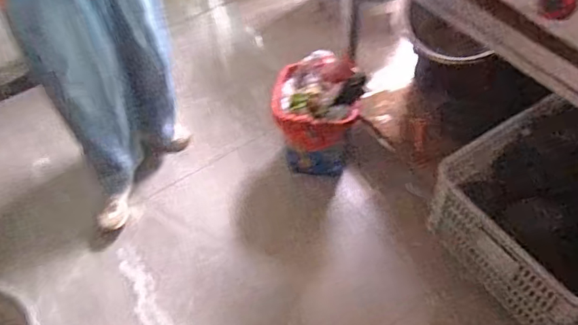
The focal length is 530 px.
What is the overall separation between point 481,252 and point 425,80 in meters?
0.715

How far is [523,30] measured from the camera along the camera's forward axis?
1.012 meters

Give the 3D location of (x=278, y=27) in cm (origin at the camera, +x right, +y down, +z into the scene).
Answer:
(-4.9, -62.2, 243.4)

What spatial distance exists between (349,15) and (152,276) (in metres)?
0.944

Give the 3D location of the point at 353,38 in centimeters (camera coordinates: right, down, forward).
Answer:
(20.4, -39.0, 165.8)

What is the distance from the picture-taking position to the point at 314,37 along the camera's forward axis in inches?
88.49

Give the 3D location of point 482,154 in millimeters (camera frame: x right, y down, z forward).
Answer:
(501, -22, 1368)

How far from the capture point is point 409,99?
177.8cm

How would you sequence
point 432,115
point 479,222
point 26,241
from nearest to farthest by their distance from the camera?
1. point 479,222
2. point 26,241
3. point 432,115

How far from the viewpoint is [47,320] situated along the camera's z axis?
1453 millimetres

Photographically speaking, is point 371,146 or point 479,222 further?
point 371,146

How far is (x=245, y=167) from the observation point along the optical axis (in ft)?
6.099

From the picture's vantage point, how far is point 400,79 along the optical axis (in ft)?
5.960

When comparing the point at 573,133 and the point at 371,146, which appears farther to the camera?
the point at 371,146

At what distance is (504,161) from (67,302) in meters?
1.250

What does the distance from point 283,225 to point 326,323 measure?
1.086ft

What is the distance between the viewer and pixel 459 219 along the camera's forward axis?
1.270 metres

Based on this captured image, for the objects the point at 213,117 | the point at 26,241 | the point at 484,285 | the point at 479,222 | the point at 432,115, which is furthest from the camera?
the point at 213,117

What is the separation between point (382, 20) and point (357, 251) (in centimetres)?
85.5

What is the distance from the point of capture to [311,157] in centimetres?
170.6

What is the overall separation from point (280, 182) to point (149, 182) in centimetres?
42.3

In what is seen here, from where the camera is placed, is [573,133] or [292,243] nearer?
[573,133]

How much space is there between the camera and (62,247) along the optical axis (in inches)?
61.41
